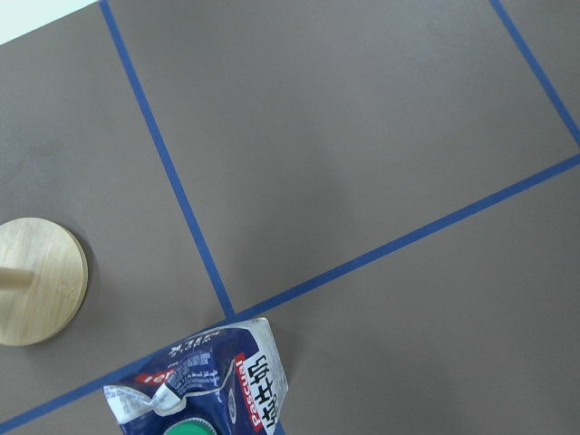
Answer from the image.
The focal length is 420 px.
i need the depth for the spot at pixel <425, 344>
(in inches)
16.0 inches.
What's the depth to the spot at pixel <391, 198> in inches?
17.1 inches.
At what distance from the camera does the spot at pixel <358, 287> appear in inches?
16.5 inches.
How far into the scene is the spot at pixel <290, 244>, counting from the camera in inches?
17.0 inches.
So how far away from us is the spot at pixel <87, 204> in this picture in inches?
17.7 inches.
